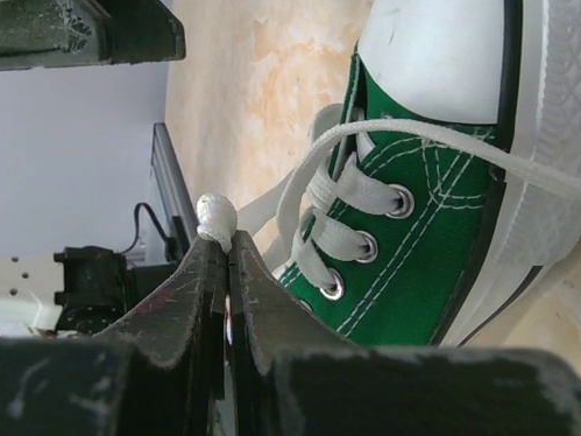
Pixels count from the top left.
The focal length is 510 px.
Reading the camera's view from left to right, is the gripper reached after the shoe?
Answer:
no
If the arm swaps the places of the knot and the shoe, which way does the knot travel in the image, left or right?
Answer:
right
